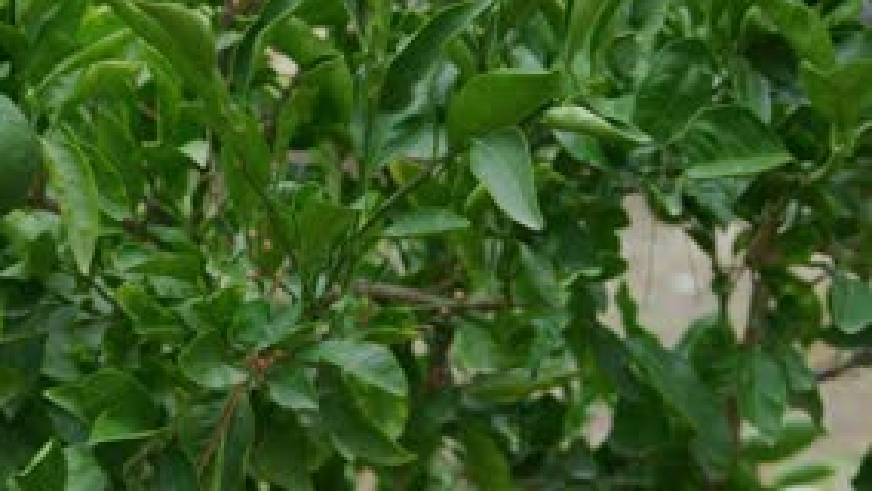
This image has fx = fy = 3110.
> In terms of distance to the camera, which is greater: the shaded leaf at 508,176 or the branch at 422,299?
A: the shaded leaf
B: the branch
B: the branch
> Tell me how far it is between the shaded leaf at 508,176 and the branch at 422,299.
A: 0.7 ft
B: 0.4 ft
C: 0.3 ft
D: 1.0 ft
A: 0.7 ft
